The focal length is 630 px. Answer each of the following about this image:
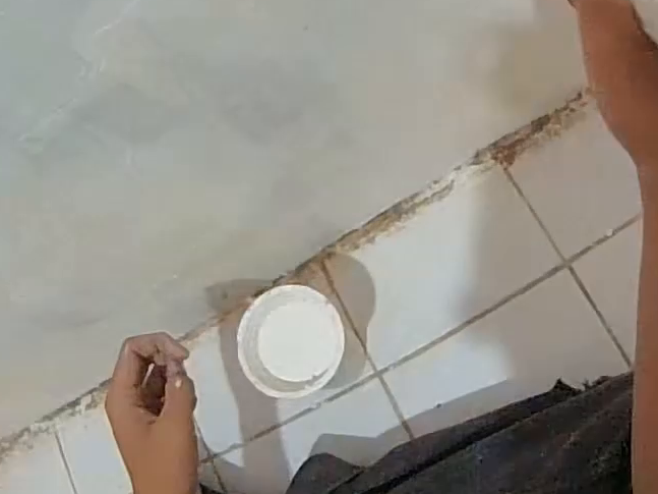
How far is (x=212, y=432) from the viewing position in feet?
2.078

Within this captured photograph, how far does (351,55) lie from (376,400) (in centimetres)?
32.6

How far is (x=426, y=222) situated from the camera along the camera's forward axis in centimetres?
60.3

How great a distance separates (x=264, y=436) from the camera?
0.608 metres

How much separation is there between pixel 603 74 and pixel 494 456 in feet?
1.055

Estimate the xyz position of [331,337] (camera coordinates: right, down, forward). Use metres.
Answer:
(0.001, 0.072, 0.492)

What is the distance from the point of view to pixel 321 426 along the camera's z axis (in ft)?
1.938

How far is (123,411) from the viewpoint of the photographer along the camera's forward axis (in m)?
0.418

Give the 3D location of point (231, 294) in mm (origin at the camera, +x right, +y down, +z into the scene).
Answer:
(-98, 49, 623)

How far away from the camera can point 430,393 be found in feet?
1.829

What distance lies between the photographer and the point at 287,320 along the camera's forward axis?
505mm

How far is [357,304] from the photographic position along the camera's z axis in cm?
60.6

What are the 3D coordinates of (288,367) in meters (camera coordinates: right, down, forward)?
(-0.034, 0.099, 0.509)

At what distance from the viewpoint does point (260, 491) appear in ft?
1.932
